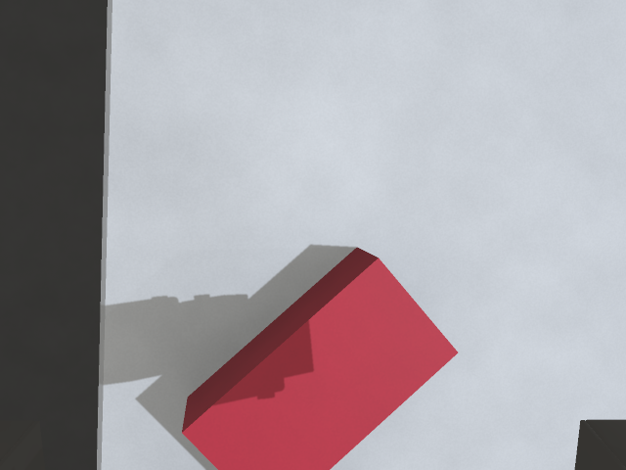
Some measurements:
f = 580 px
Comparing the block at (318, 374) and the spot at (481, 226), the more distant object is the spot at (481, 226).
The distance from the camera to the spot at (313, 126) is 206 mm.
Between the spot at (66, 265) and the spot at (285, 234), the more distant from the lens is the spot at (66, 265).
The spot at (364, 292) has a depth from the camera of 183 mm.
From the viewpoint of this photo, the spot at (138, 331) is 203 mm away.
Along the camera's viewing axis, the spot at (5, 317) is 879 mm out.
